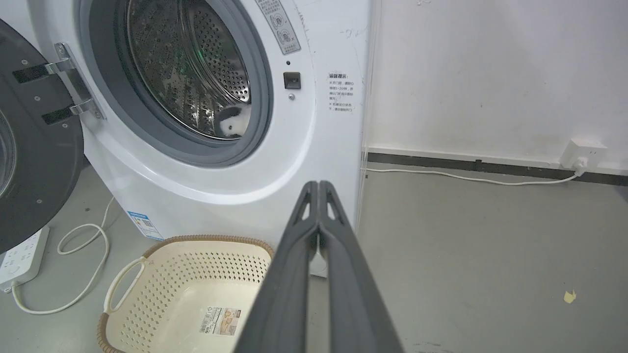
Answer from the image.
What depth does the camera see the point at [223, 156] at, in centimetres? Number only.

43.5

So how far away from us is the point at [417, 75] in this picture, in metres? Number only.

0.738

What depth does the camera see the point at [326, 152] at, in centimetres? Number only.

34.8

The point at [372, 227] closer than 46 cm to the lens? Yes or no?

no

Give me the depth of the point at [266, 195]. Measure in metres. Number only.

0.439

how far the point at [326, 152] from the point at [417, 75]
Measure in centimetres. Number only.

57.0

